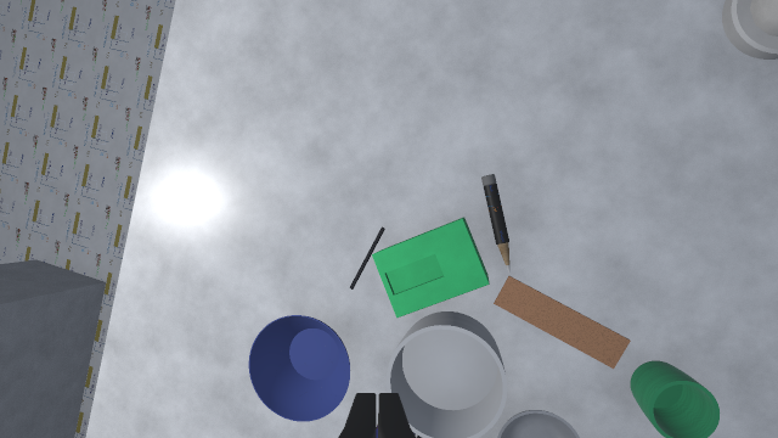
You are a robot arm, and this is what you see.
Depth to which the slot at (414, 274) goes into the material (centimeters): 0.8 cm
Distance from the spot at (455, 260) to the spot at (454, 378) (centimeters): 14.9 cm
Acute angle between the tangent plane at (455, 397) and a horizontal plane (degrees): 0 deg
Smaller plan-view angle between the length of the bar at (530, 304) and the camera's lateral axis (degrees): 27 deg
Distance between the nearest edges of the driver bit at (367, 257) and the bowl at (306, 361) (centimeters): 5.0 cm
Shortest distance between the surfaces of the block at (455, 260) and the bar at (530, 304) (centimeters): 2.0 cm
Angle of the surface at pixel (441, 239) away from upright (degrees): 90 deg
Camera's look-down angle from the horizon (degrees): 79 deg
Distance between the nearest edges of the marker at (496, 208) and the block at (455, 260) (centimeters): 2.0 cm
